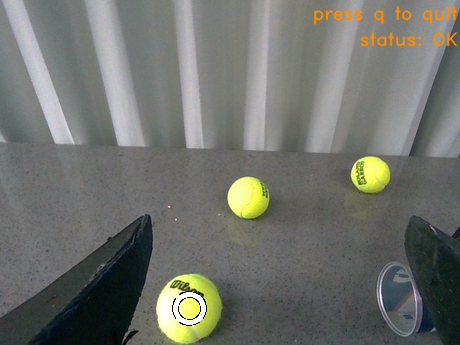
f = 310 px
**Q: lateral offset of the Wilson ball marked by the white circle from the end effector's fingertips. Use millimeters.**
67 mm left

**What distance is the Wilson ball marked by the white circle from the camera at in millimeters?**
310 mm

